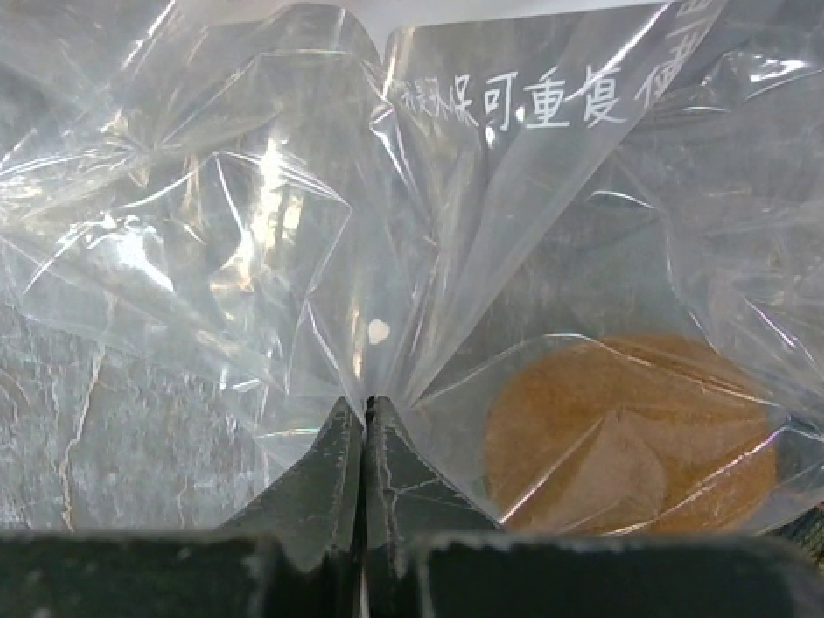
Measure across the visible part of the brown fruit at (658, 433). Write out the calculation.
True size: about 7.5 cm
Edge pixels: (486, 437), (771, 431)
Size in pixels = sqrt((771 - 486)^2 + (437 - 431)^2) = 285 px
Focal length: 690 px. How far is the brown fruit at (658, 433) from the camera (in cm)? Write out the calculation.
Depth = focal length * true size / size in pixels = 690 * 7.5 / 285 = 18.2 cm
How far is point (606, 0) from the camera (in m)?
0.166
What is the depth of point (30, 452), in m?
0.205
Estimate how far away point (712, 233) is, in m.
0.185
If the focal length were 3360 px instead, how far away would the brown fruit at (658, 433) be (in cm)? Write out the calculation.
Depth = focal length * true size / size in pixels = 3360 * 7.5 / 285 = 88.4 cm
